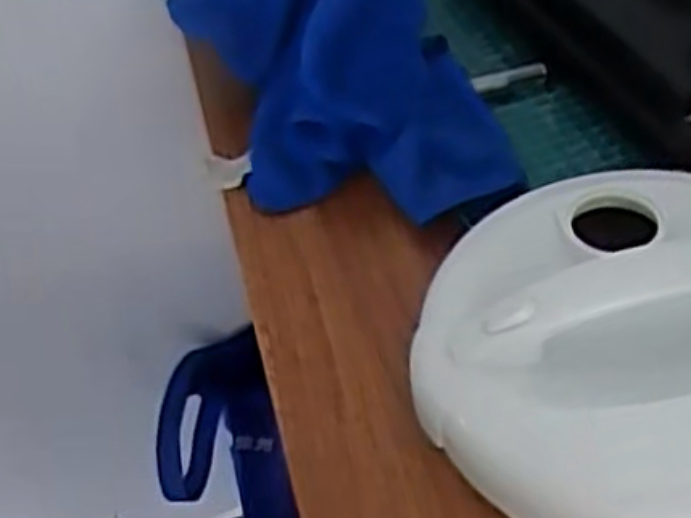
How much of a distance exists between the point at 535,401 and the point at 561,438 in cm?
2.0

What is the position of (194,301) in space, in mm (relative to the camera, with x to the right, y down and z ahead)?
(-142, 40, 992)

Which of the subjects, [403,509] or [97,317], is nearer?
[403,509]

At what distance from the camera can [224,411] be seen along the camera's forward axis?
1033 mm

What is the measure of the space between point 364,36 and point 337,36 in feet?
0.057

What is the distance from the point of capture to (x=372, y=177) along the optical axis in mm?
565

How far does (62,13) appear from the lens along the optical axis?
0.686 m

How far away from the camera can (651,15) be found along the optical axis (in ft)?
1.864

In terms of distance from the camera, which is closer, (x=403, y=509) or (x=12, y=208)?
(x=403, y=509)

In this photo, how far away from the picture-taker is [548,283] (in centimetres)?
42.8

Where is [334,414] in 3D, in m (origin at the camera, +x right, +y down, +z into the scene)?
(-0.005, 0.068, 0.466)

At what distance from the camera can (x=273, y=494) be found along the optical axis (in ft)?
3.444

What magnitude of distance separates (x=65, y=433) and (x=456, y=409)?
2.382 ft

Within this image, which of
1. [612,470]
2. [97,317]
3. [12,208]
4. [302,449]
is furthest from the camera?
[97,317]

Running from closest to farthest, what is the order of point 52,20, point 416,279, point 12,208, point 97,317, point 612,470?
point 612,470 < point 416,279 < point 52,20 < point 12,208 < point 97,317

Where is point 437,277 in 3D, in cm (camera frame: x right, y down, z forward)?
(4.2, 0.8, 48.4)

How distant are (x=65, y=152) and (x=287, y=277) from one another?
0.364m

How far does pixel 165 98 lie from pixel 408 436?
1.569 ft

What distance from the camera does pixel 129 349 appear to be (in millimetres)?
1020

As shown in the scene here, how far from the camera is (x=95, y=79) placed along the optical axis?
0.829 m

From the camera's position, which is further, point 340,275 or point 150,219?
point 150,219

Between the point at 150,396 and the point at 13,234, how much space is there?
225 millimetres

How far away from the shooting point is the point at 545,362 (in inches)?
17.01
